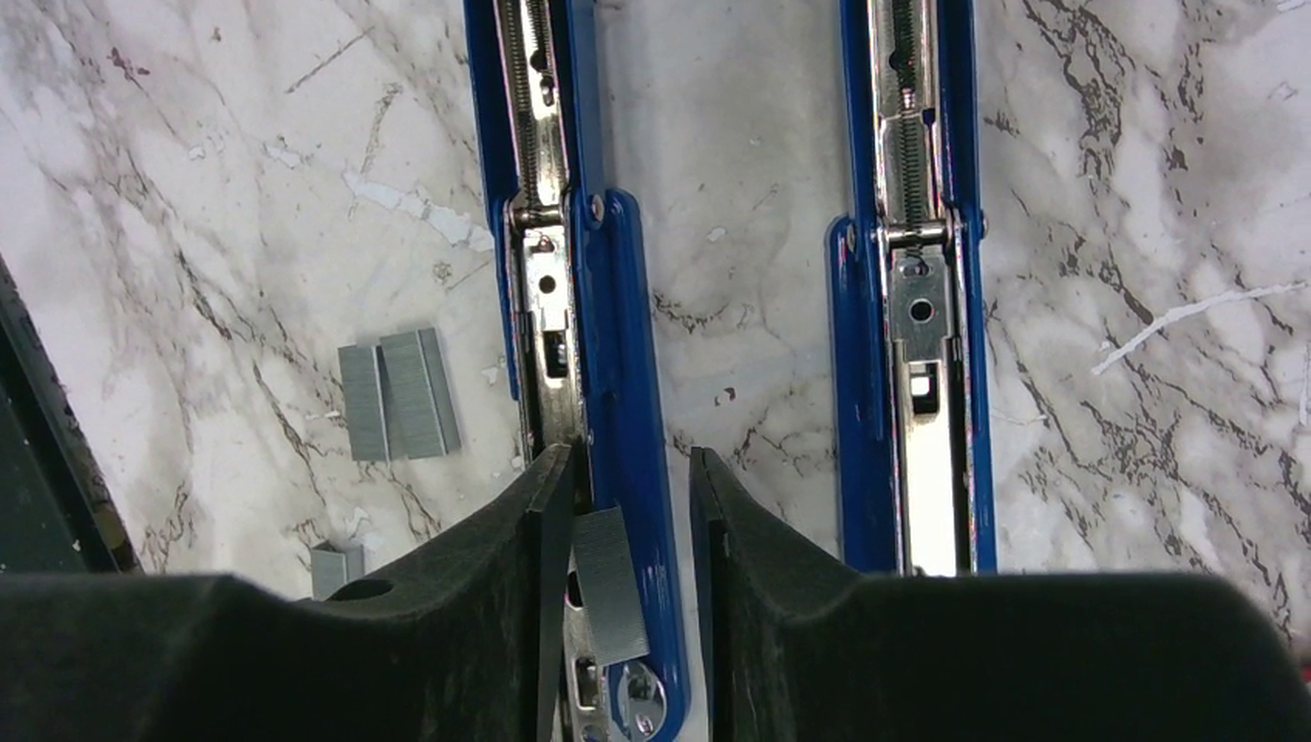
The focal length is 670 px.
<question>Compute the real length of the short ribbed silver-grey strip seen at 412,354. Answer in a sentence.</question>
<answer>I'd say 3.4 cm.</answer>
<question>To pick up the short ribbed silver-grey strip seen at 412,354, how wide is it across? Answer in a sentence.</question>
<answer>It's about 1.6 cm across.</answer>
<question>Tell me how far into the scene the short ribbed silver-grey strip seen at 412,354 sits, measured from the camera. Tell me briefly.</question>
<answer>Approximately 18.1 cm.</answer>
